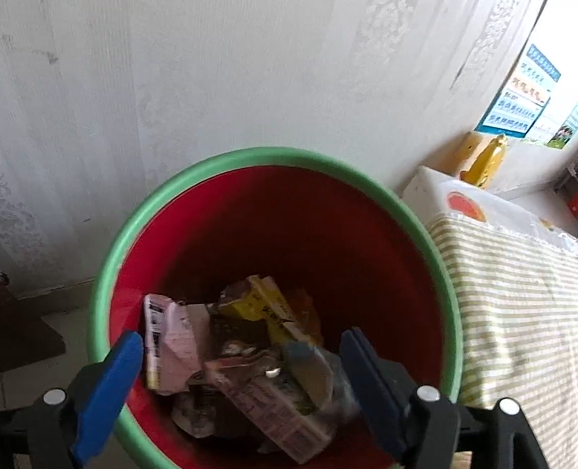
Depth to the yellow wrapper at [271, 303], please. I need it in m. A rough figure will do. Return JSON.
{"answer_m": 0.29}

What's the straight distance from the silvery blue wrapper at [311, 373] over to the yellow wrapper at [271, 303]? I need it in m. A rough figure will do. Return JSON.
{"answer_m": 0.09}

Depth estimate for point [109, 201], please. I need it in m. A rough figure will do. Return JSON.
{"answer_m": 0.39}

